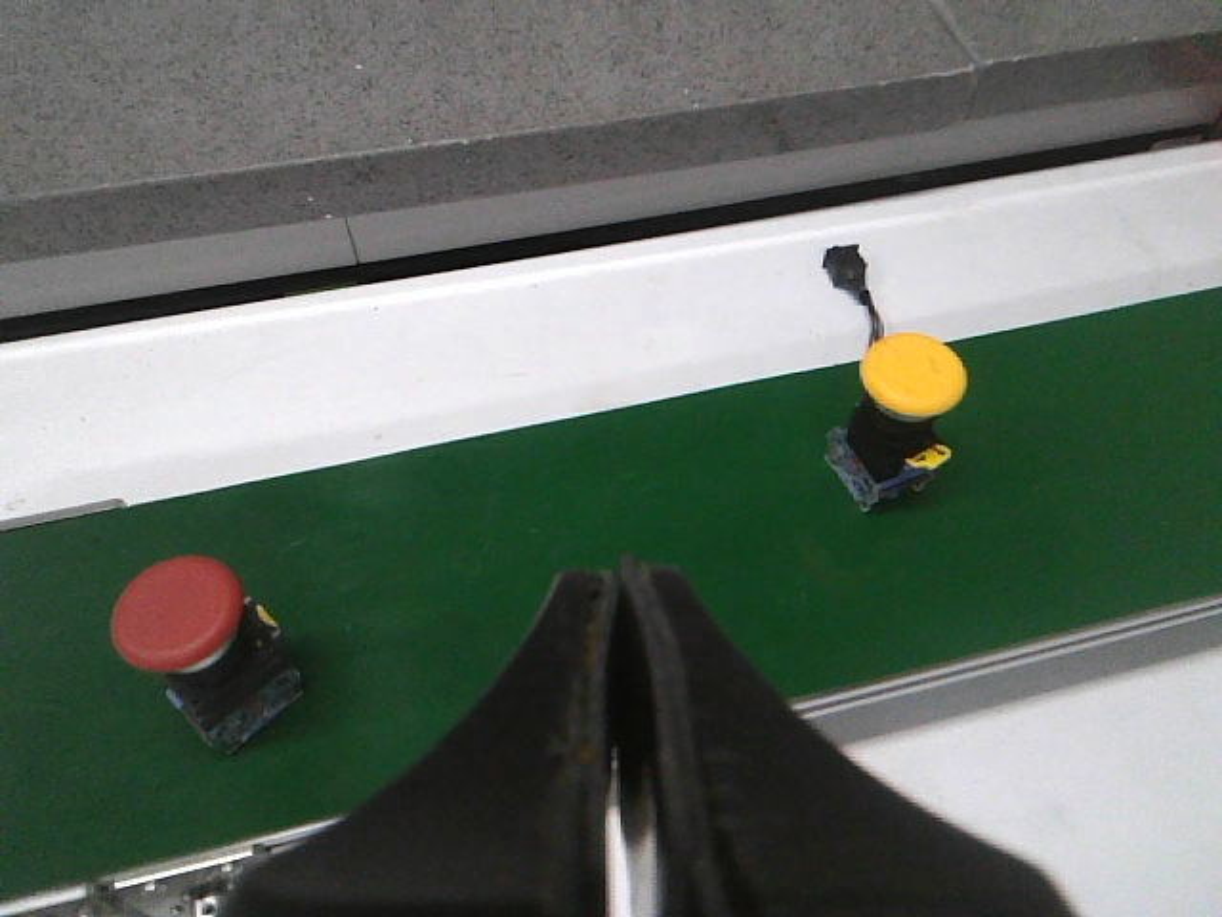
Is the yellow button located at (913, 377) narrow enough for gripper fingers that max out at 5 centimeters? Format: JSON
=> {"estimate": true}
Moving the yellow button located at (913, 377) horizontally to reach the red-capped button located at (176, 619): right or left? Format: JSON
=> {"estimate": "left"}
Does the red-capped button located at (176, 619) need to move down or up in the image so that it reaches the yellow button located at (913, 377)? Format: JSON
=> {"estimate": "up"}
